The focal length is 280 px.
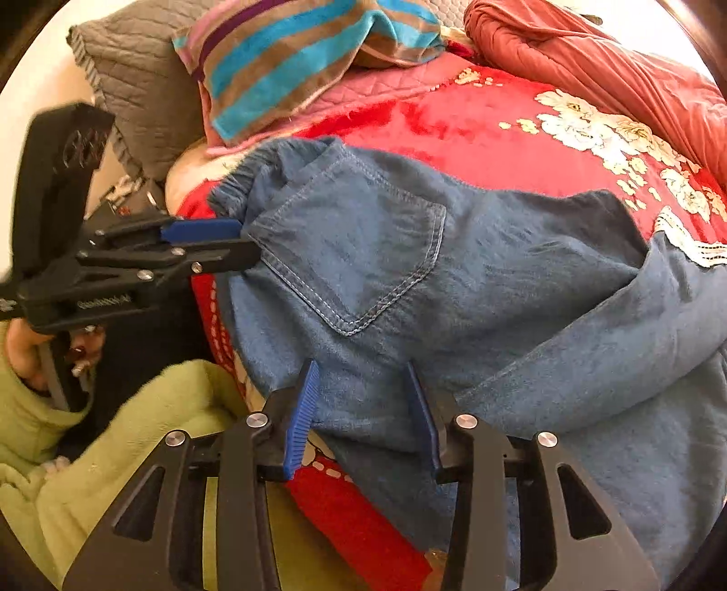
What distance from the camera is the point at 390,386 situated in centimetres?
11.4

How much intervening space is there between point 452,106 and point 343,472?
0.44 meters

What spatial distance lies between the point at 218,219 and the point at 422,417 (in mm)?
173

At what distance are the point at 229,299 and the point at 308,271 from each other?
47 mm

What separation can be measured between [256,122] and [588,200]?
469mm

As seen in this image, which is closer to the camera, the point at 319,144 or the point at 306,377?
the point at 306,377

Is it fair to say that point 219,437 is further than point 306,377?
No

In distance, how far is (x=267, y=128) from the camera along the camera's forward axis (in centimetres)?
39.4

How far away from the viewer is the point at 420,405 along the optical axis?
0.287ft

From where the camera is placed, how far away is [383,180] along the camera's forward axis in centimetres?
18.5

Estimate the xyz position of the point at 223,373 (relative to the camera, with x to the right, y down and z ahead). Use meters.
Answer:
(-0.085, 0.046, 0.152)

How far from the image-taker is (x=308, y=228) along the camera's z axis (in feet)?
0.52

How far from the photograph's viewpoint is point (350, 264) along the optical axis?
15.2 cm

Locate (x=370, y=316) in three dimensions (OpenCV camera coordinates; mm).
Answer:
(4, 9, 133)

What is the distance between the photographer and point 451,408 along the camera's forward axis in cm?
8.3

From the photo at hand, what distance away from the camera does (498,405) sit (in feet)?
0.31

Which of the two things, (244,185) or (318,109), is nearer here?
(244,185)
